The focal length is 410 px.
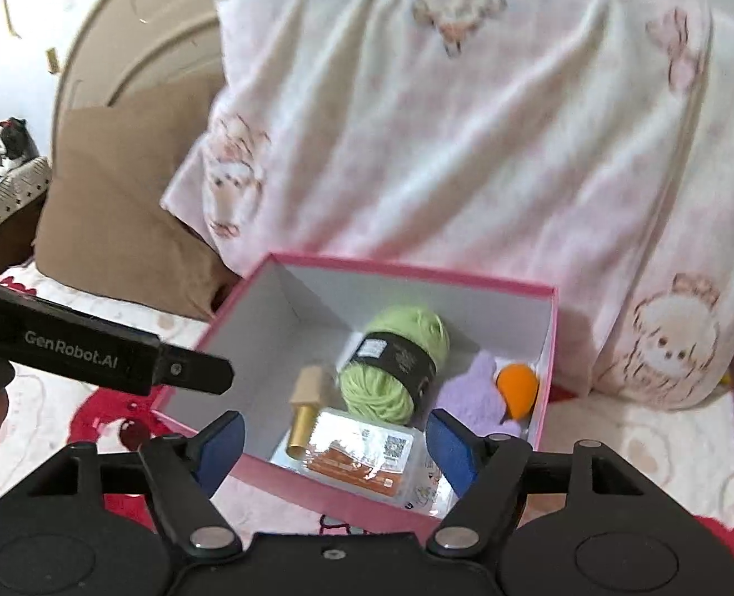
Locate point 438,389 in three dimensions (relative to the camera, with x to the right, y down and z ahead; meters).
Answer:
(0.063, 0.079, 0.357)

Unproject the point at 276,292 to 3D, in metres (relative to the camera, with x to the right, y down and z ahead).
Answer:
(-0.092, -0.006, 0.422)

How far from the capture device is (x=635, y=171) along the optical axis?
0.257m

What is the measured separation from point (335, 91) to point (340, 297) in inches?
7.76

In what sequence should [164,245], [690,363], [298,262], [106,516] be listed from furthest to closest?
[164,245]
[298,262]
[690,363]
[106,516]

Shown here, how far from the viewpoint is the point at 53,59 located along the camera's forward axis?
0.744m

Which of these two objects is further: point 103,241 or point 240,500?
point 103,241

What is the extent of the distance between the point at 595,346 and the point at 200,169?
445 mm

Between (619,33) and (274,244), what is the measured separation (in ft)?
1.232

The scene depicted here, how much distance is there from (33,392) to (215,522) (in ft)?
1.955

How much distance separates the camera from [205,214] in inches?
17.28

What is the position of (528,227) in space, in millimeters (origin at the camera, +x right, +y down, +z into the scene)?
(134, -59, 326)

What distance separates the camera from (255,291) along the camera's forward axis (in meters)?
0.391

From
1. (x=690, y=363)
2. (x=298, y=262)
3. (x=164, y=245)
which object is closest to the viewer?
(x=690, y=363)

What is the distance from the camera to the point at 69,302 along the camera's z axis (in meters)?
0.580

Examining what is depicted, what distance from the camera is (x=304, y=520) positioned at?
0.304 m

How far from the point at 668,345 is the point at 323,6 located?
41.6 cm

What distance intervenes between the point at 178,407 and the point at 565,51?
1.352 ft

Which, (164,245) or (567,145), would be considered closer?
(567,145)

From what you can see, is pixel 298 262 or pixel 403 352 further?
pixel 298 262

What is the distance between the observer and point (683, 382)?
0.942 feet

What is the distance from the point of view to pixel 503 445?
8.9 centimetres

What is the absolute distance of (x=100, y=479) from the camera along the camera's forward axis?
0.211 feet
